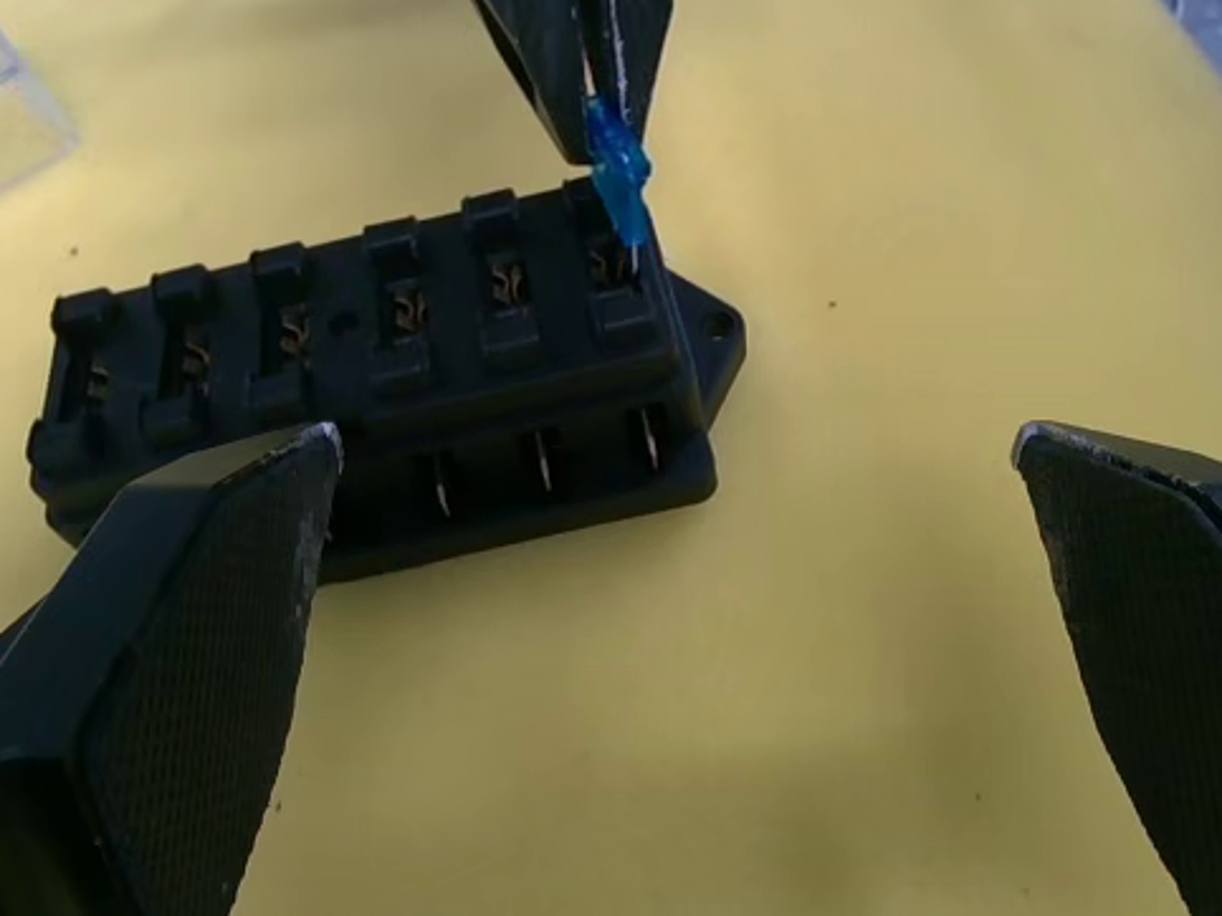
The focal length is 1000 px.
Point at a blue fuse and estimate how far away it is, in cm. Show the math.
Location: (621, 170)
Endpoints: (616, 115), (630, 251)
Span in the image = √((630 − 616)² + (251 − 115)²) = 137 px
True span ≈ 1.8 cm
Depth = focal length × true span ÷ span in the image = 1000 × 1.8 ÷ 137 = 13.1 cm
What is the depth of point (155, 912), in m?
0.063
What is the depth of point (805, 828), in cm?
12.0
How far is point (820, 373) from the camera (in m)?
0.156
